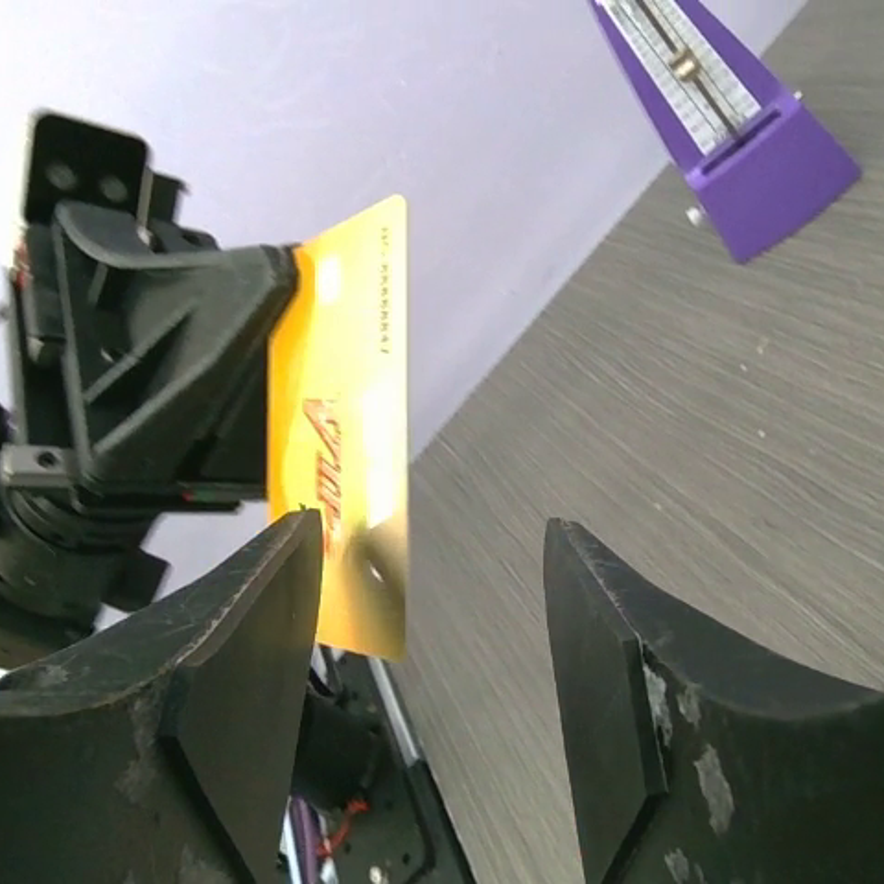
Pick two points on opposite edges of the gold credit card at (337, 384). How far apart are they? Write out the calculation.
True span ≈ 8.6 cm
Edge pixels: (337, 225), (337, 647)
Span in the image = 647 - 225 = 422 px
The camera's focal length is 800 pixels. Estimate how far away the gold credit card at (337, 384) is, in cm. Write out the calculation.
Depth = focal length × true span / span in the image = 800 × 8.6 / 422 = 16.3 cm
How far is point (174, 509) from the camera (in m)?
0.24
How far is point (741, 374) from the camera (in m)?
0.49
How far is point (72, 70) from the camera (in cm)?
57.9
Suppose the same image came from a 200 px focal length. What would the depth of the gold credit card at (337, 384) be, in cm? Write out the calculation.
Depth = focal length × true span / span in the image = 200 × 8.6 / 422 = 4.1 cm
